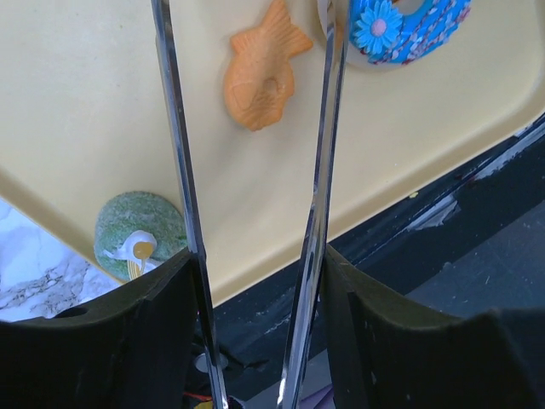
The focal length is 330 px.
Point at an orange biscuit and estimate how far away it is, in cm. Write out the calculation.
Location: (258, 81)
Opposite edges: (234, 52), (293, 75)
Size in the image = √((293 − 234)² + (75 − 52)²) = 63 px
Actual size ≈ 3.2 cm
Depth = focal length × actual size ÷ size in the image = 330 × 3.2 ÷ 63 = 16.8 cm
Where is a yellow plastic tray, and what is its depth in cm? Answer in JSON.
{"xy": [86, 135], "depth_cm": 18.7}
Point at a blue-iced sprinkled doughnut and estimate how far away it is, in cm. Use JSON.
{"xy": [390, 37], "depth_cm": 14.7}
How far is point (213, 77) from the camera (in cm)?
17.8
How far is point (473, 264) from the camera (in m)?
0.275
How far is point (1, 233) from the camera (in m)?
0.217
